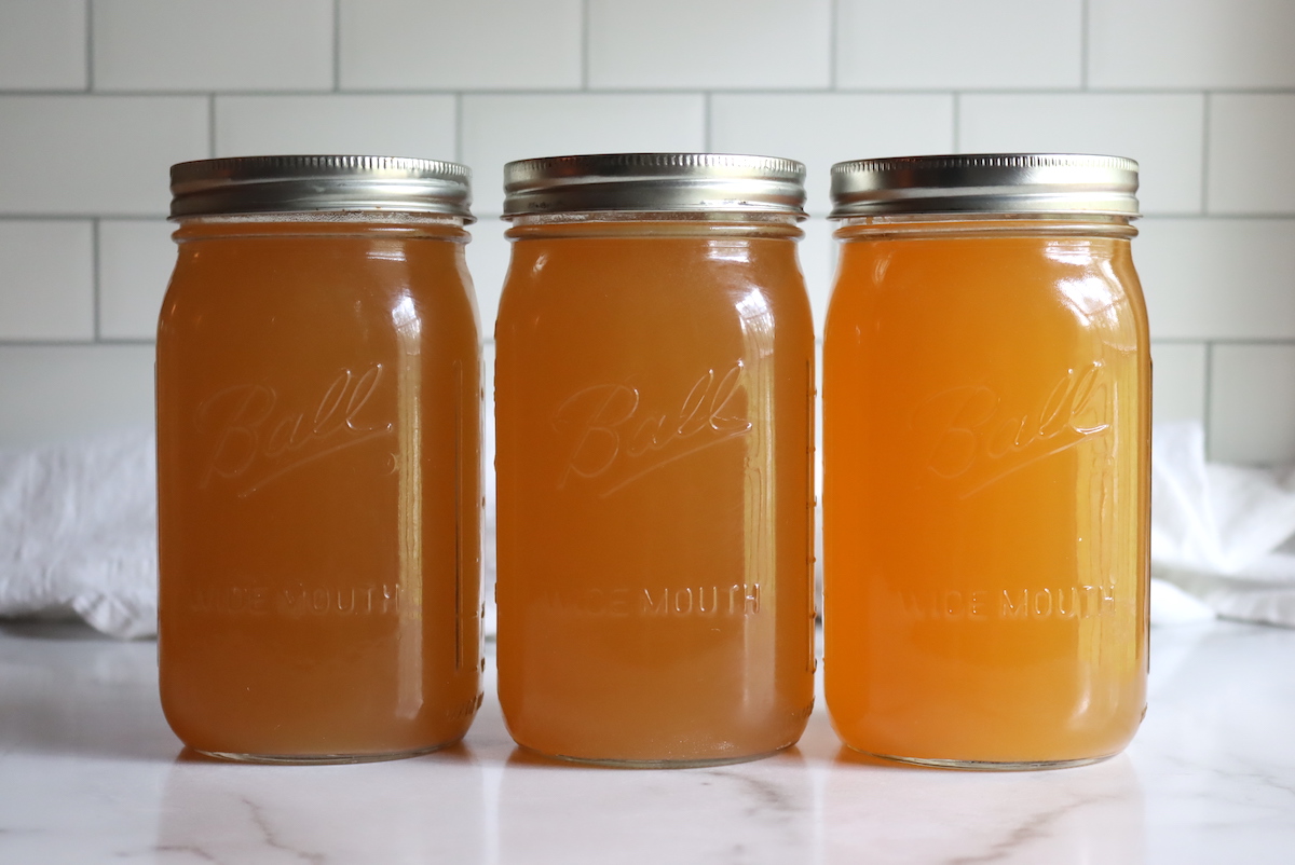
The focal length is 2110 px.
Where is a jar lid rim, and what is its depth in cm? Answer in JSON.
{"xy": [986, 184], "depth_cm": 60.1}
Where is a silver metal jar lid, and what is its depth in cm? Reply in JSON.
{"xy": [318, 187], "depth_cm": 61.1}
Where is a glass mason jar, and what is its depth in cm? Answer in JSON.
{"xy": [984, 460], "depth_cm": 60.5}
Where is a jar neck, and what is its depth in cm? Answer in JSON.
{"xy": [983, 227], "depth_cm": 61.0}
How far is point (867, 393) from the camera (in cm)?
61.7
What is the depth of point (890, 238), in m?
0.617
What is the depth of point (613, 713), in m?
0.613
